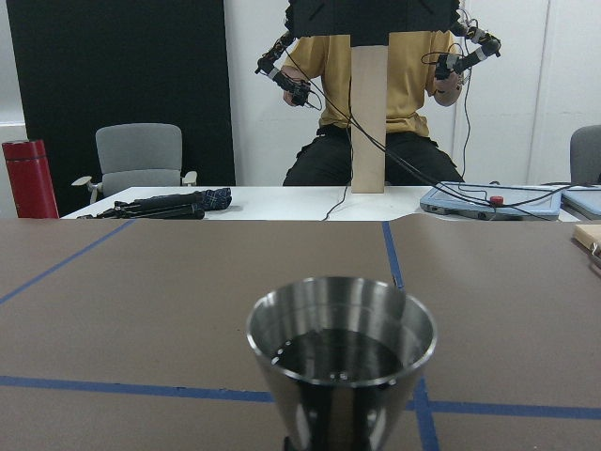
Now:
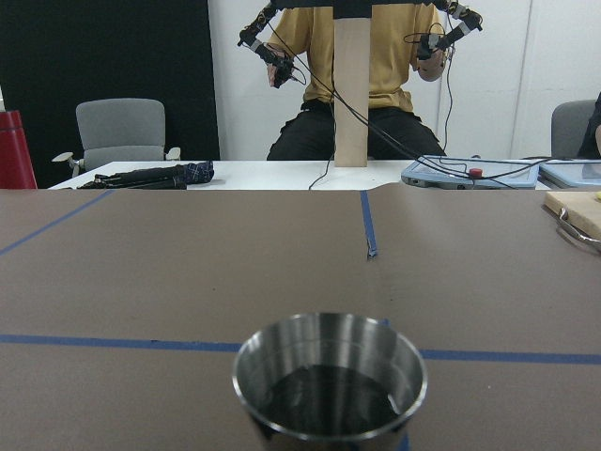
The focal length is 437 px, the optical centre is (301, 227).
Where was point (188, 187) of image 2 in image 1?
[206, 214]
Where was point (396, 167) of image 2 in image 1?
[414, 193]
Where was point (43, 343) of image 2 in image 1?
[67, 388]
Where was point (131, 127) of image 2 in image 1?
[149, 151]
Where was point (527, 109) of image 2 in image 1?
[543, 132]
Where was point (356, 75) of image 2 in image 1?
[373, 102]
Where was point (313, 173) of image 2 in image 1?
[330, 199]
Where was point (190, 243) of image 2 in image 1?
[212, 278]
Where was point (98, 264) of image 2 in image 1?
[120, 300]
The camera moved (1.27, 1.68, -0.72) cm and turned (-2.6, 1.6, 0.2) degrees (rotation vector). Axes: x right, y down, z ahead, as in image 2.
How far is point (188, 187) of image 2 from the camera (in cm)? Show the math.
Match in image 1: (206, 214)
Lens distortion: small
Corrected for the turn = (206, 214) rotated by (2.6, -1.6, -0.2) degrees = (193, 194)
Shift in y = 194 - 187 = 7 px, too small to triangulate
Estimated depth: about 109.6 cm
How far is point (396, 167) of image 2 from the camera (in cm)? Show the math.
Match in image 1: (414, 193)
Lens distortion: small
Corrected for the turn = (414, 193) rotated by (2.6, -1.6, -0.2) degrees = (401, 173)
Shift in y = 173 - 167 = 6 px, too small to triangulate
Estimated depth: about 124.1 cm
